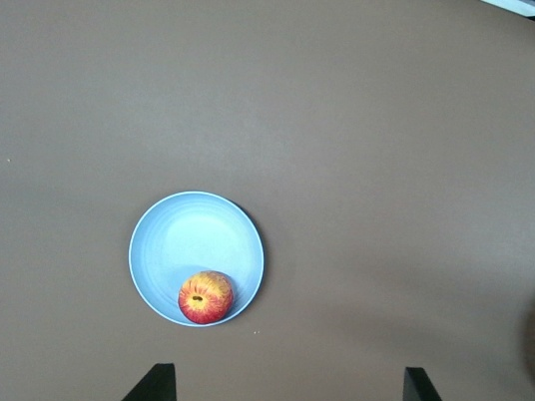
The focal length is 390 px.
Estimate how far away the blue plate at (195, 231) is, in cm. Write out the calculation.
Physical size ≈ 19.8 cm
Edge pixels: (129, 259), (264, 259)
Size in pixels = 264 - 129 = 135 px
Depth = focal length × physical size / size in pixels = 390 × 19.8 / 135 = 57.2 cm
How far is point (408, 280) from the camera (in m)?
0.584
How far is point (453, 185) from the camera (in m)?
0.569
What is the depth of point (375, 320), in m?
0.591
